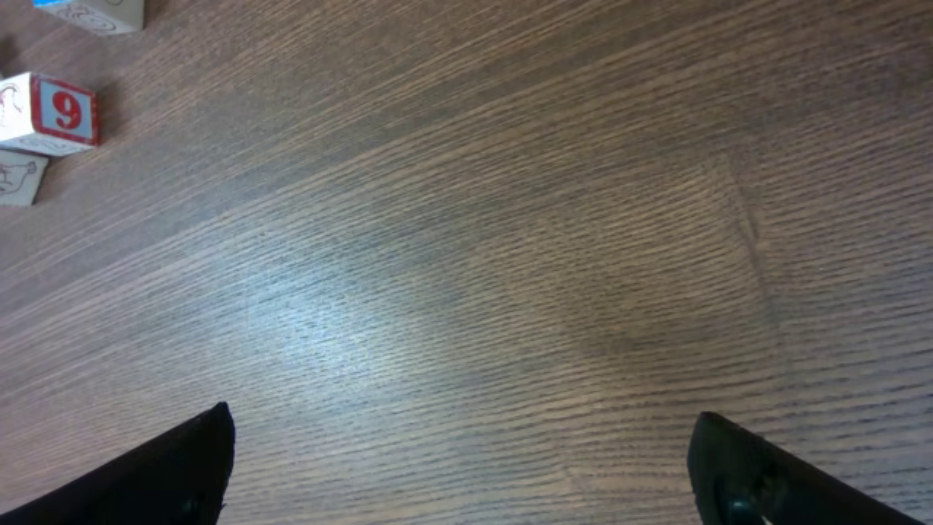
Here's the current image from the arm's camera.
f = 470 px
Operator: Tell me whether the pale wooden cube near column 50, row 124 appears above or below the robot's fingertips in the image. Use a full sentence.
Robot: In the image, the pale wooden cube near column 50, row 124 is above the robot's fingertips.
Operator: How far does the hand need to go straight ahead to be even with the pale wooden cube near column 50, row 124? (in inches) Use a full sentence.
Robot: Only counting the approach direction, the pale wooden cube near column 50, row 124 is forward of the fingertip plane by 6.2 inches.
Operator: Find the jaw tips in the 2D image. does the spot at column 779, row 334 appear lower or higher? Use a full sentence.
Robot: The spot at column 779, row 334 is higher in the 2D image.
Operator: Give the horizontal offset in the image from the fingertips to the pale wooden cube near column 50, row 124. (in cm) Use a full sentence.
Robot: Measured sideways from the fingers, the position of the pale wooden cube near column 50, row 124 is 19.8 centimeters to the left.
